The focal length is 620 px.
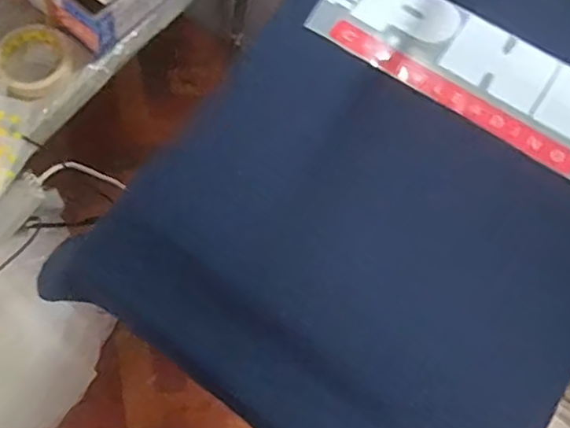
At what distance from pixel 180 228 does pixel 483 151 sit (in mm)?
317

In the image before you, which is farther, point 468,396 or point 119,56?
point 119,56

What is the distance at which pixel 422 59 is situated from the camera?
70.0 cm

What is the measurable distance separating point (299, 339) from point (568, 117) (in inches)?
13.83

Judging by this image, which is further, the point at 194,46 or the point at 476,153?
the point at 194,46

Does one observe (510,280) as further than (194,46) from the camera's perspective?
No

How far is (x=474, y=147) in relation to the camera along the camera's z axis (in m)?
0.682

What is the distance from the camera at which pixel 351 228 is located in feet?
2.223

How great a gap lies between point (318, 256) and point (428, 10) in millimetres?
300

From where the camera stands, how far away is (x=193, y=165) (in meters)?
0.622

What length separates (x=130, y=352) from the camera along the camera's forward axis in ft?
4.649

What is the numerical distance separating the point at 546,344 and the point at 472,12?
36.2 centimetres

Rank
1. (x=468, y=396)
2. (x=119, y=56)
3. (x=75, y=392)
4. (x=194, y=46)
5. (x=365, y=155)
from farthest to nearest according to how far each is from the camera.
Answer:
(x=194, y=46), (x=75, y=392), (x=119, y=56), (x=365, y=155), (x=468, y=396)

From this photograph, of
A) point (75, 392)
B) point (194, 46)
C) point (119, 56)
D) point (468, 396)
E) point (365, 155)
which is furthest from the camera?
point (194, 46)

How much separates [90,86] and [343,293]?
424 mm

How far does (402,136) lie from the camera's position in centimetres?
68.0

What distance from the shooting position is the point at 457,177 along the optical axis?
680 mm

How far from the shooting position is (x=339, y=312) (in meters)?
0.658

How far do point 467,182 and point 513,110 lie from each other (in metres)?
0.088

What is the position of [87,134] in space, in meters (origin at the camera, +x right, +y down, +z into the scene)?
(-0.573, -0.229, 1.725)

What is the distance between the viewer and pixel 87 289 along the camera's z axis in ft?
1.903

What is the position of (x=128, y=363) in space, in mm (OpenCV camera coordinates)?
(-369, 350, 1416)

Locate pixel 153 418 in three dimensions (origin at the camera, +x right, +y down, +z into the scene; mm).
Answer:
(-304, 468, 1397)
